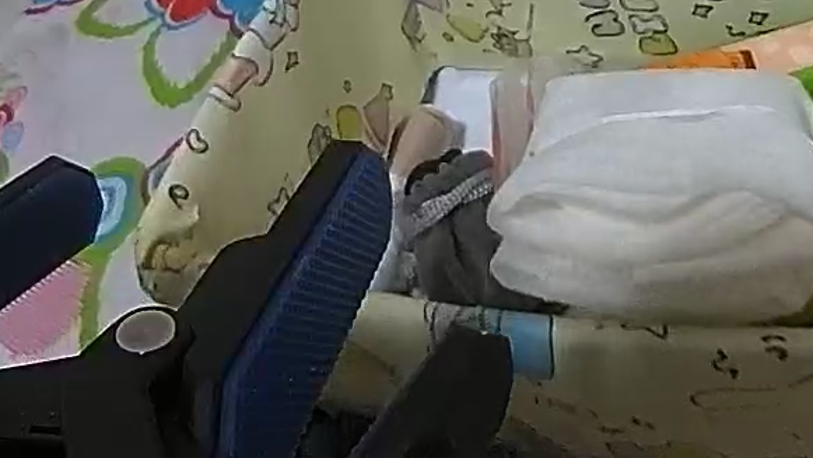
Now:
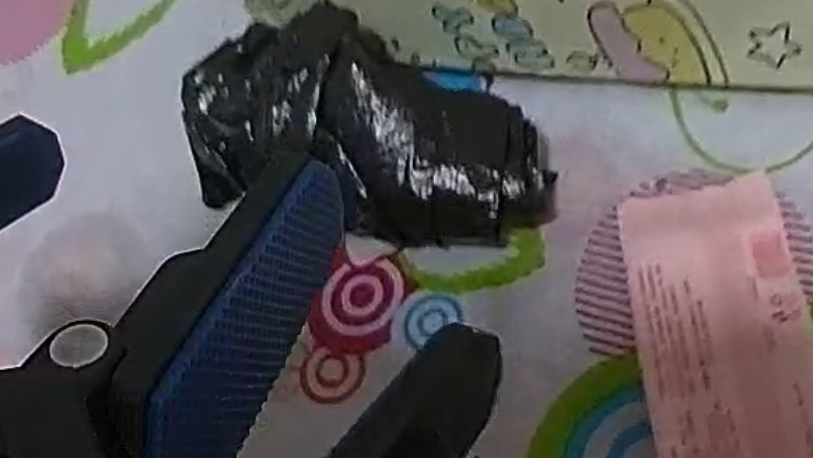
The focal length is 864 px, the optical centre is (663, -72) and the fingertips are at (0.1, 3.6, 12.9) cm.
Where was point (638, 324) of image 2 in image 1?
out of view
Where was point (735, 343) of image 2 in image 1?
out of view
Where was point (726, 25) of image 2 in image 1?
[745, 454]
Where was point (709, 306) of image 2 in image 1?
out of view
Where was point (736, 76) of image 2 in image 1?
out of view
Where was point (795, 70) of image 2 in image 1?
out of view
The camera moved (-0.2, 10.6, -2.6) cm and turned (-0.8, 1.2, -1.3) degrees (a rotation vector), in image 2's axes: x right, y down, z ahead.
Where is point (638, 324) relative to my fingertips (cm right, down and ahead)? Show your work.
Same point in image 1: out of view, so can't triangulate
Depth: about 17.7 cm
Right of the camera: about -0.6 cm
Down from the camera: about 8.8 cm
Offset = (right, down, depth) - fingertips = (-0.6, 8.8, 17.7) - (0.1, 3.6, 12.9) = (-0.7, 5.2, 4.8) cm
Would the fingertips close on that exact spot? no
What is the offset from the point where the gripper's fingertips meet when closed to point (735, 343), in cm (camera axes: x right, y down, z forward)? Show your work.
Same point in image 1: out of view, so can't triangulate
Depth: about 17.1 cm
Right of the camera: about 1.5 cm
Down from the camera: about 9.0 cm
Offset = (right, down, depth) - fingertips = (1.5, 9.0, 17.1) - (0.1, 3.6, 12.9) = (1.4, 5.4, 4.2) cm
Would the fingertips close on that exact spot? no
